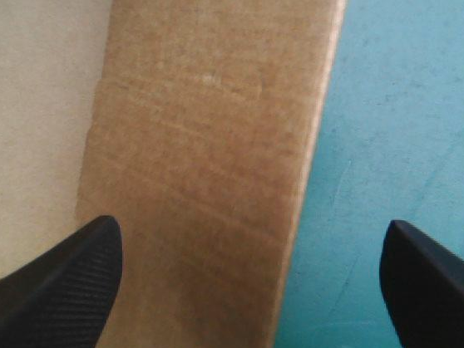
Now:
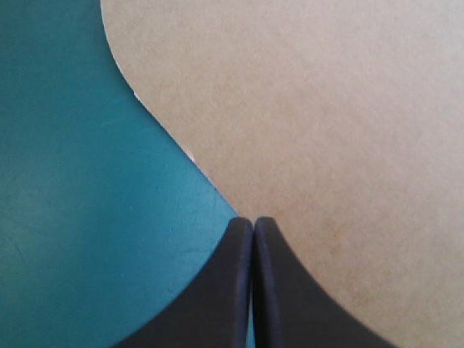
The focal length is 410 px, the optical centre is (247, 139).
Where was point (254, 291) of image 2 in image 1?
on the gripper
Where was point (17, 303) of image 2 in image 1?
out of view
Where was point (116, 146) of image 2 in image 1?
out of view
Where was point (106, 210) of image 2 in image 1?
out of view
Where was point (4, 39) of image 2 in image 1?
out of view
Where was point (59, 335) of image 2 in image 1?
out of view
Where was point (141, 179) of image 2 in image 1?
out of view
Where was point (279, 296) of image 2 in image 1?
on the gripper
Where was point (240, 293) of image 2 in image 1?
on the gripper
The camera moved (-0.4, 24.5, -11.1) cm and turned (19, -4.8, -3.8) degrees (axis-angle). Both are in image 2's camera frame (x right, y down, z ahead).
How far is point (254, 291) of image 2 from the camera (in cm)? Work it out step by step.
In image 1: it moves with the camera, so can't triangulate
Depth ≈ 10.2 cm
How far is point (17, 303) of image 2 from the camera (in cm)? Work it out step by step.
In image 1: out of view, so can't triangulate
Depth ≈ 26.7 cm
